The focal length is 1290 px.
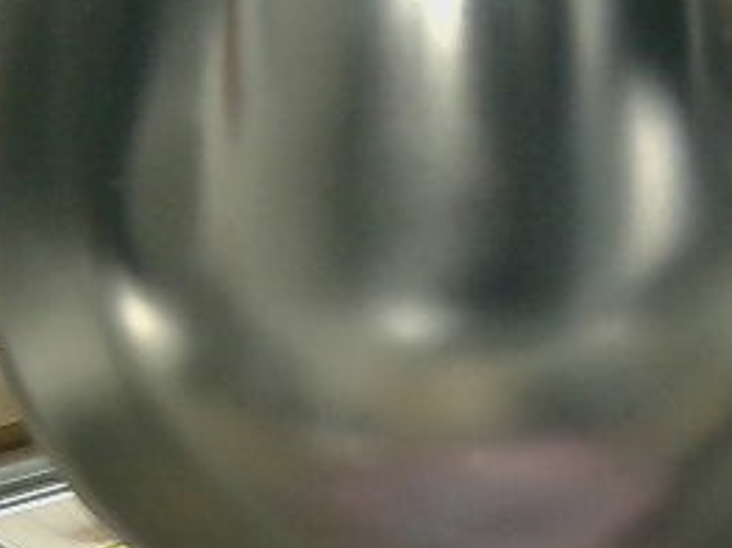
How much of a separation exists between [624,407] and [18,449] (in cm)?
39.4

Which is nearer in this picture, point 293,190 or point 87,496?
point 293,190

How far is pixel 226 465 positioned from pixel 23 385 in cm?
2.4

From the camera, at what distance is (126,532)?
0.112 m

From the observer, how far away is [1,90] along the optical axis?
10.9cm

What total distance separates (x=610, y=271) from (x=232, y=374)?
0.029 metres

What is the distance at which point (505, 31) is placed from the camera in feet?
0.295

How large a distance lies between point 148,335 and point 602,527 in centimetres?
3.9

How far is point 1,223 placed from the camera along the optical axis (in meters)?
0.111

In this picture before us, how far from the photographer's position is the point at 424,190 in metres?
0.090

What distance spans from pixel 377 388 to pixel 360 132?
0.018 m

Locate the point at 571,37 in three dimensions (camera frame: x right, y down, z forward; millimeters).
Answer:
(14, -16, 92)

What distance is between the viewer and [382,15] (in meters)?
0.088

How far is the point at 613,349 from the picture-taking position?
0.311ft

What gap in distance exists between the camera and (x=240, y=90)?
9.3 centimetres

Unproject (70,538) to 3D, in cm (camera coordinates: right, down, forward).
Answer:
(-12.1, 10.9, 52.2)

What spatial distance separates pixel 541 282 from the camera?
9.2 centimetres

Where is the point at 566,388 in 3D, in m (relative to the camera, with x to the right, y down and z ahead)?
(0.015, 0.008, 0.094)

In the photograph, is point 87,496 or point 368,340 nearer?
point 368,340

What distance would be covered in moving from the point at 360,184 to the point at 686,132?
25mm
